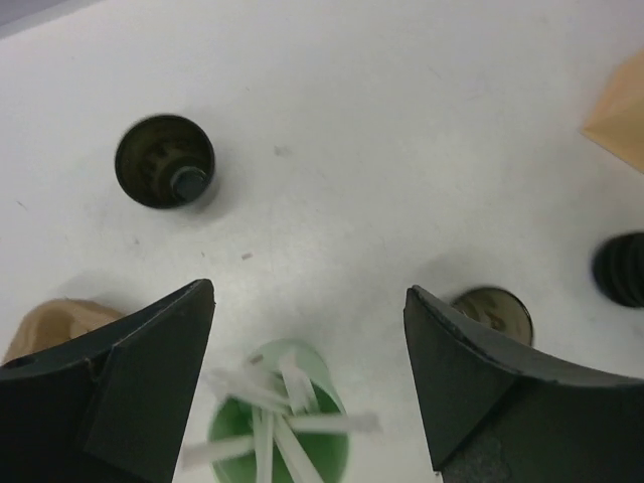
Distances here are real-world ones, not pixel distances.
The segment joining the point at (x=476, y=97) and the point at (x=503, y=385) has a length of twenty inches.
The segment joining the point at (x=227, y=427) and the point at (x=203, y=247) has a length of eight inches.
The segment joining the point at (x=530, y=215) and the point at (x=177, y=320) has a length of nineteen inches.
